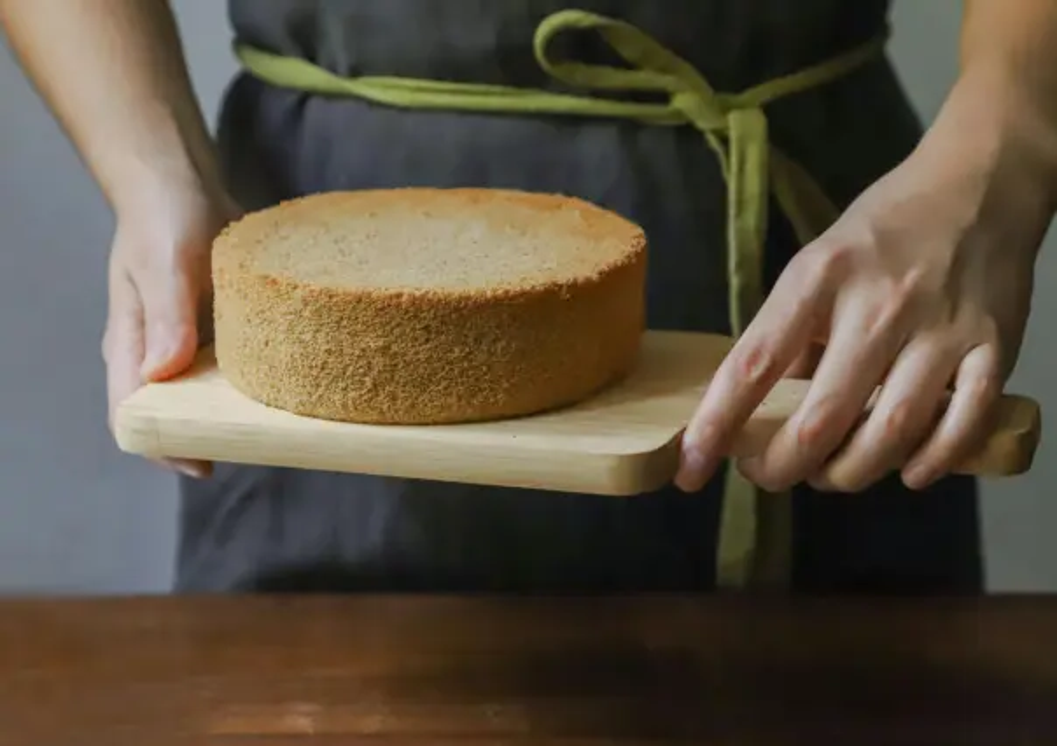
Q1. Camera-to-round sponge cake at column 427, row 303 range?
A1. 86.6 centimetres

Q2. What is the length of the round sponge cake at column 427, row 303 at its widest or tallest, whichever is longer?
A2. 16.8 centimetres

